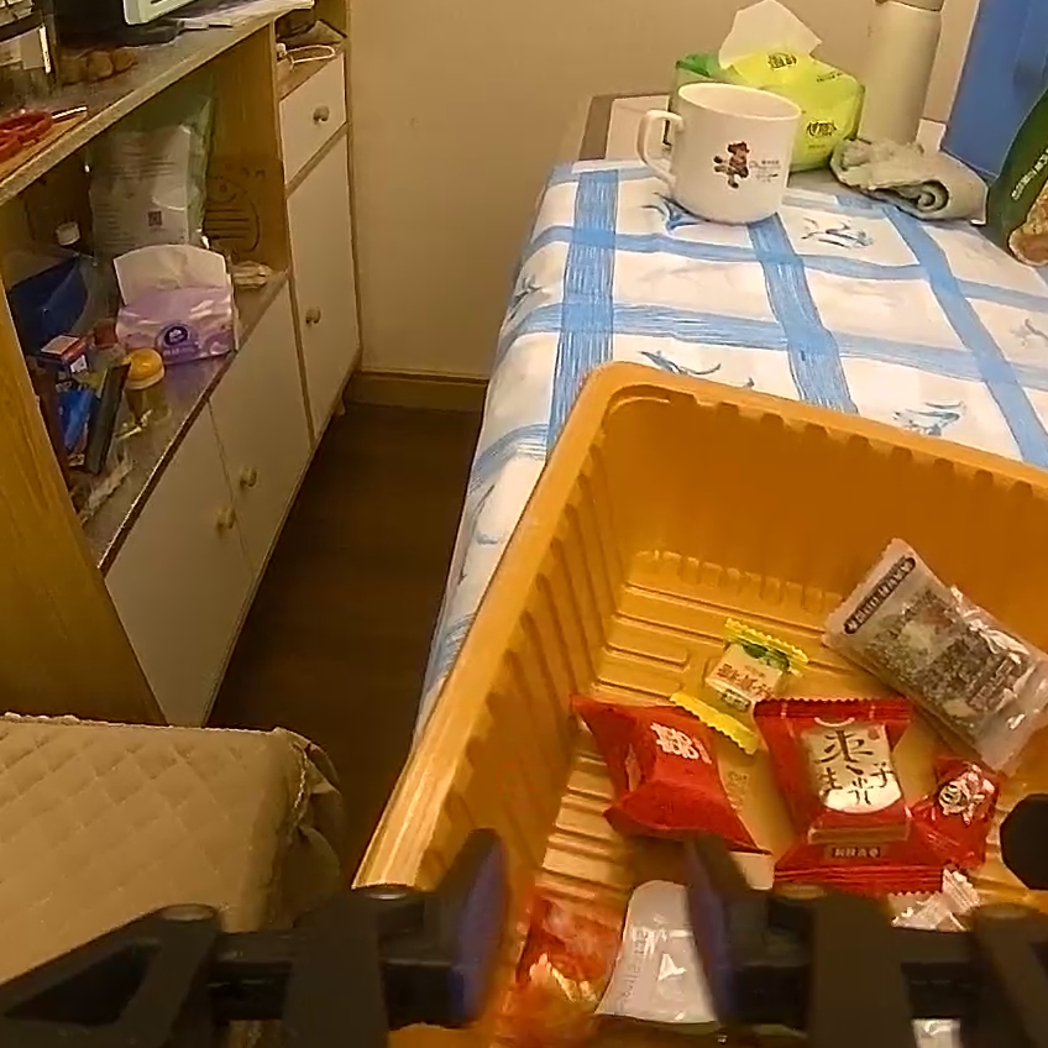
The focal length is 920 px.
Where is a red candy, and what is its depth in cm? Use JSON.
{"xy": [669, 784], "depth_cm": 25.0}
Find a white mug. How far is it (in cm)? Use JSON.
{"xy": [731, 131], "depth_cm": 52.7}
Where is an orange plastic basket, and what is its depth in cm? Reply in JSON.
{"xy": [682, 504], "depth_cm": 34.5}
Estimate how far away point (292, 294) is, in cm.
114.8
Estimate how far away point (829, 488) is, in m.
0.330
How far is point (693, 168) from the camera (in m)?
0.554
